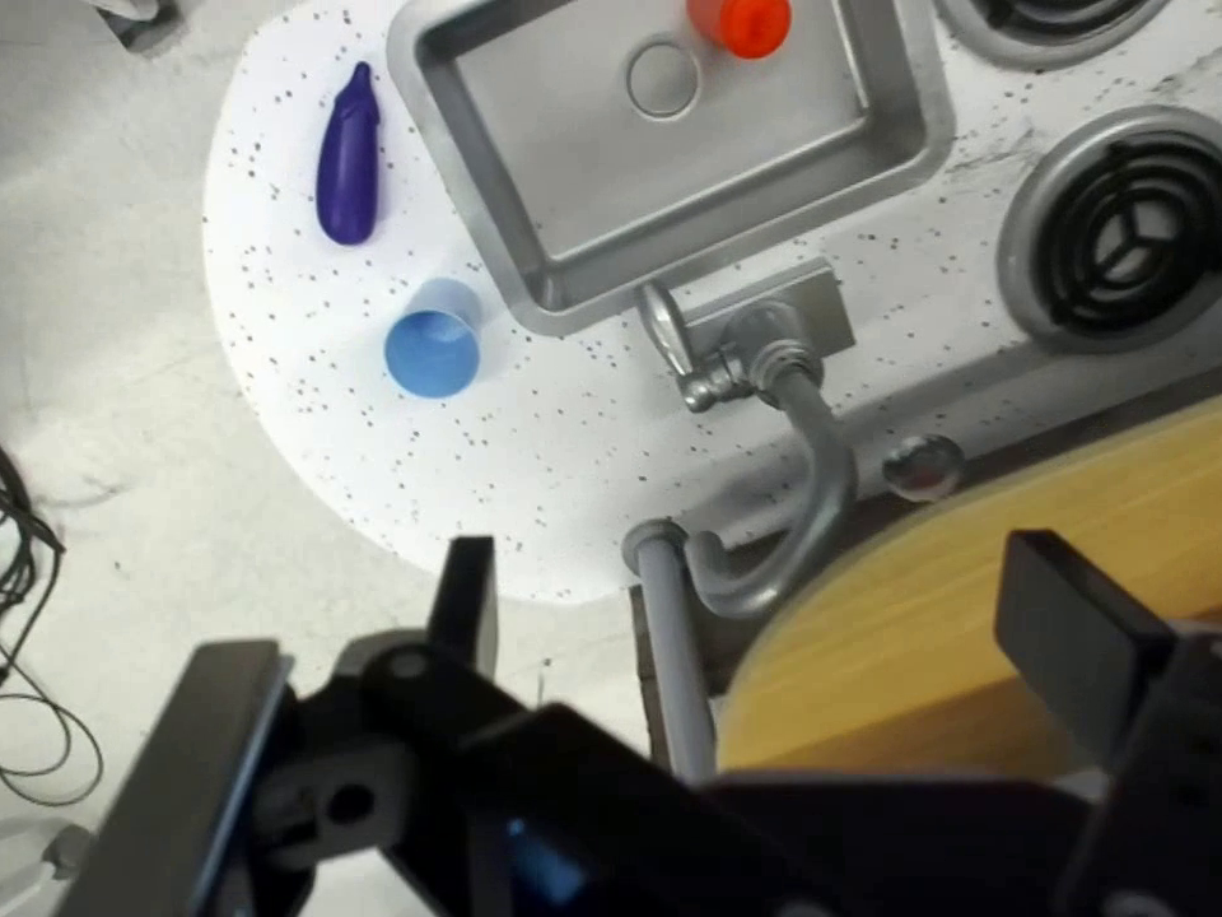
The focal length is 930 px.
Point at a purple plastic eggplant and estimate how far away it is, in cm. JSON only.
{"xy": [346, 180], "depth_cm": 45.0}
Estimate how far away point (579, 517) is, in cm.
56.3
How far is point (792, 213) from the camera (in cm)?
49.2
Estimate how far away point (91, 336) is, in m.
1.096
